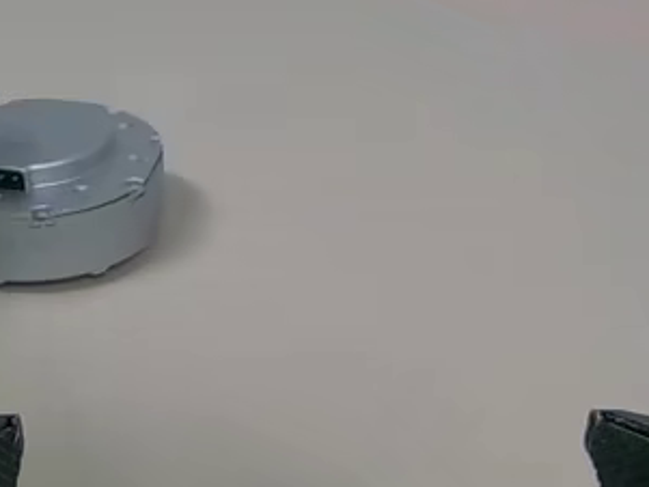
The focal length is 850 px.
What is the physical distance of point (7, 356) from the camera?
24.5 cm

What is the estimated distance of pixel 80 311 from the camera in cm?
26.7

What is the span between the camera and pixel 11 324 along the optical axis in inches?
10.18

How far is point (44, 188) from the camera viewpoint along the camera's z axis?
27.2cm

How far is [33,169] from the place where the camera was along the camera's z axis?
0.269 metres

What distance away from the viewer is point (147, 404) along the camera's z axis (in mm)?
233

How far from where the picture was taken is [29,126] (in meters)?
0.291

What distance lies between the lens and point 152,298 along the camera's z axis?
27.6 centimetres
